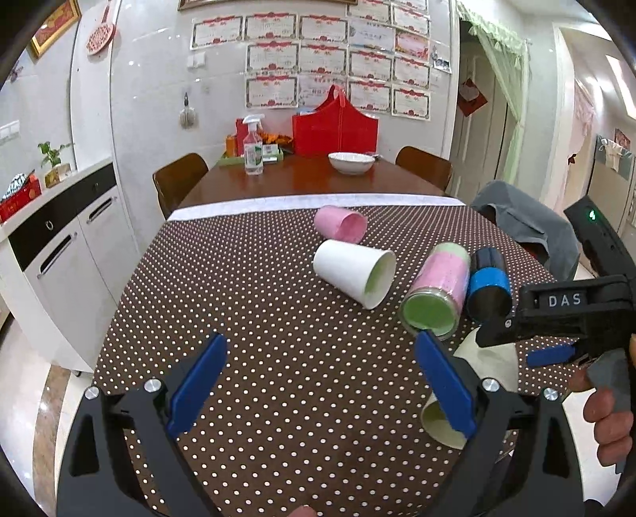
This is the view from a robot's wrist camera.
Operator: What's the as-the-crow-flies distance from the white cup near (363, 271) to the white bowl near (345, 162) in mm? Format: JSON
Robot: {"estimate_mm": 625}
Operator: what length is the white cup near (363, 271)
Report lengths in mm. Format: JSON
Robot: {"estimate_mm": 105}
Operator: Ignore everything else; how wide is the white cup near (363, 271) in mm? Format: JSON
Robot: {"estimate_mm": 61}
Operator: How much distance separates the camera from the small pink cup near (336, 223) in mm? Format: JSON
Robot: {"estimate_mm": 381}
